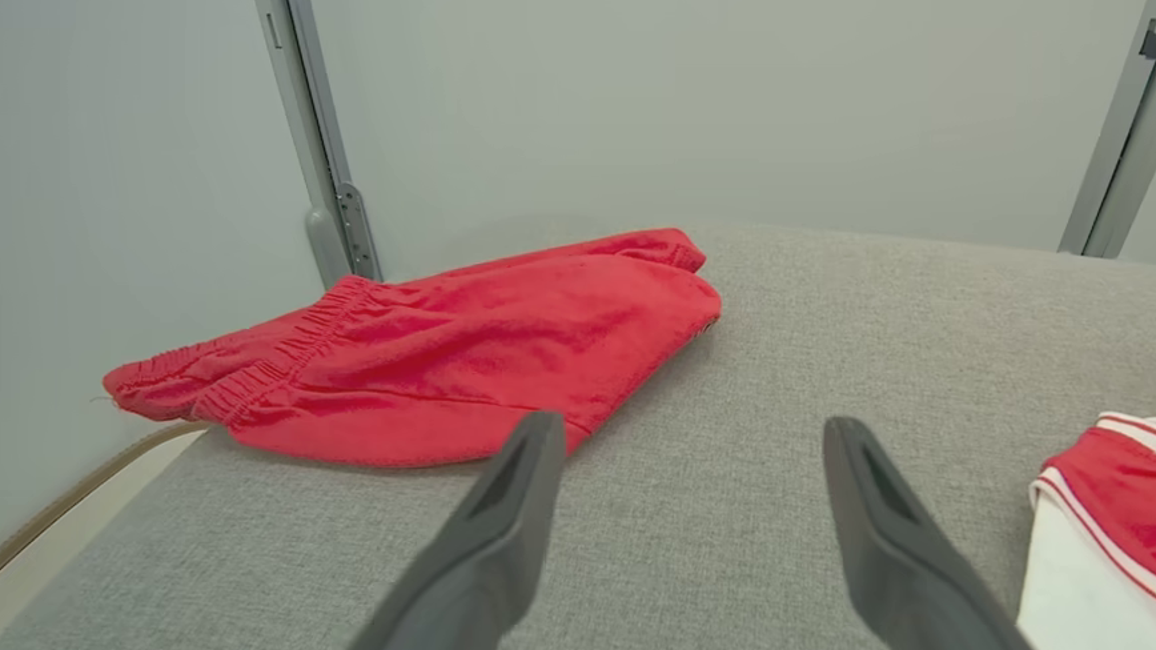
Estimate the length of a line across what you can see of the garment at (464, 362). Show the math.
Physical size ≈ 28.1 cm
Edge pixels: (138, 414), (709, 324)
Apparent size = √((709 - 138)² + (414 - 324)²) = 578 px
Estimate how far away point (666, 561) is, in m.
0.230
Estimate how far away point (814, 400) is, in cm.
29.9
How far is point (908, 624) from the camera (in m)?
0.078
